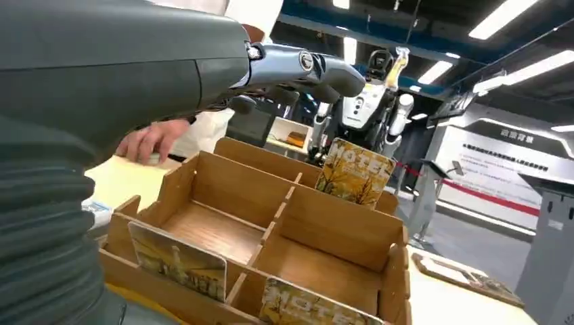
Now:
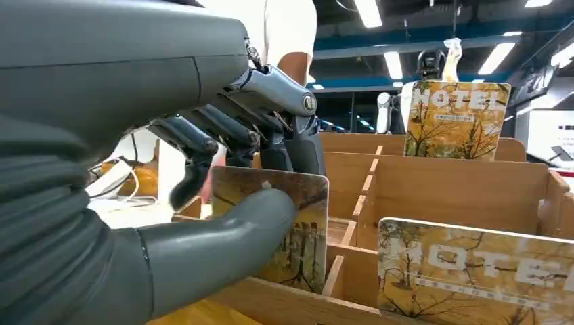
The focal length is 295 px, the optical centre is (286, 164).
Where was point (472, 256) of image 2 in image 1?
[313, 306]
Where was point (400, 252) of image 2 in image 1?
[276, 294]
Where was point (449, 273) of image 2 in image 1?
[301, 310]
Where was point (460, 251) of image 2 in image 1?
[308, 302]
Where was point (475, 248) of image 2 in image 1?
[315, 303]
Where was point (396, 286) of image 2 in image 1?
[271, 309]
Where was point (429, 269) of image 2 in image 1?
[290, 306]
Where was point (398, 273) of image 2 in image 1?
[273, 304]
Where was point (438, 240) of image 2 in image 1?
[298, 294]
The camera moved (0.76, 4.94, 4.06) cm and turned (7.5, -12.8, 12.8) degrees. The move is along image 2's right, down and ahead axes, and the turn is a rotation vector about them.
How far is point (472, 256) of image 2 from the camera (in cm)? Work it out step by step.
Same point in image 1: (313, 306)
Lens distortion: small
Corrected for the turn = (313, 306) rotated by (-7.5, 12.8, -12.8) degrees = (427, 349)
Parallax in y = 349 - 256 = 93 px
Pixels from centre = 349 - 164 = 185 px
Depth = (focal length * move down - pixels from centre * move ahead) / parallax = (295 * 4.94 - 185 * 4.06) / 93 = (1457.3 - 751.1) / 93 = 706.2 / 93 = 7.6 cm
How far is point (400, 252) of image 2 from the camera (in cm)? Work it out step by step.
Same point in image 1: (276, 294)
Lens distortion: small
Corrected for the turn = (276, 294) rotated by (-7.5, 12.8, -12.8) degrees = (381, 339)
Parallax in y = 339 - 252 = 87 px
Pixels from centre = 339 - 164 = 175 px
Depth = (focal length * move down - pixels from centre * move ahead) / parallax = (295 * 4.94 - 175 * 4.06) / 87 = (1457.3 - 710.5) / 87 = 746.8 / 87 = 8.6 cm
